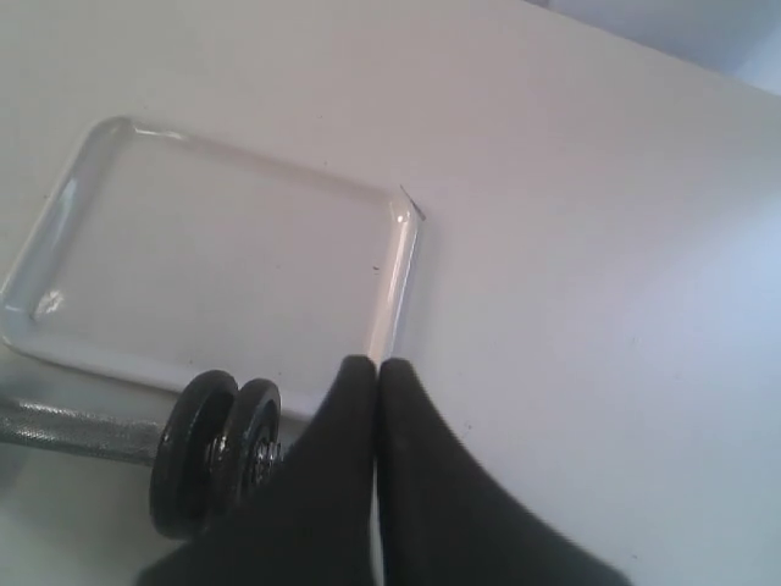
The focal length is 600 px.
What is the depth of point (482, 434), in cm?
46.9
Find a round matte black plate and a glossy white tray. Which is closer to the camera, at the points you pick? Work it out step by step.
Round matte black plate: at (179, 499), depth ≈ 30.7 cm
Glossy white tray: at (183, 255), depth ≈ 49.1 cm
Compare the depths: 30.7 < 49.1
Answer: round matte black plate
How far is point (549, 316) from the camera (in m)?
0.52
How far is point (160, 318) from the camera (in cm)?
46.6
